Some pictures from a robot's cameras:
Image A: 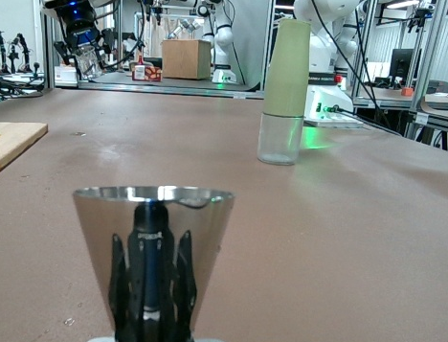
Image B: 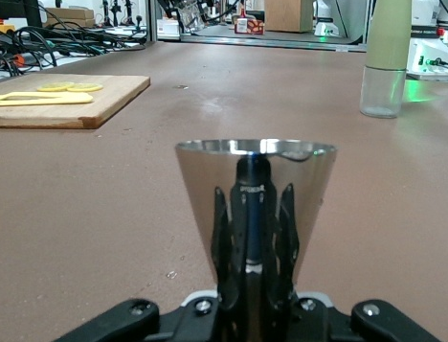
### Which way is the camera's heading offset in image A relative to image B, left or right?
Right

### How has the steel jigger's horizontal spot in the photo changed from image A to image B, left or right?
Right

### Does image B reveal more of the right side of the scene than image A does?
No

